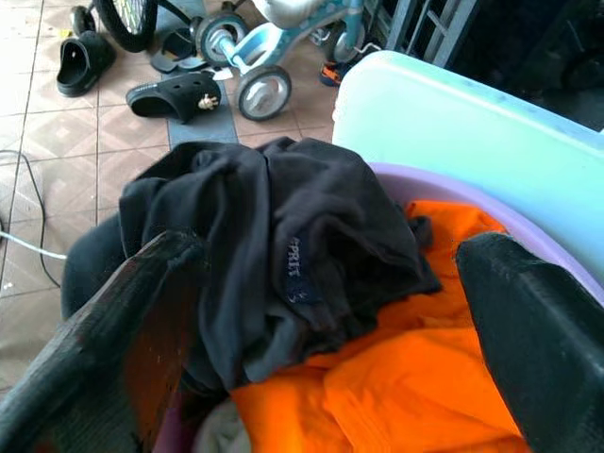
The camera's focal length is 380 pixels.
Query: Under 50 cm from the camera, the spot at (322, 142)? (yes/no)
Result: Yes
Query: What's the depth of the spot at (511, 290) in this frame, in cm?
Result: Approx. 7 cm
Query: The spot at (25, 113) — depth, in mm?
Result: Approx. 1049 mm
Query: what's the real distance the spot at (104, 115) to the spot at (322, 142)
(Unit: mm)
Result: Approx. 1037 mm
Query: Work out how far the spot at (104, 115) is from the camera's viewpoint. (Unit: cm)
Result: Approx. 107 cm
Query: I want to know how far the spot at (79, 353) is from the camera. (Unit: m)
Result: Approx. 0.06 m
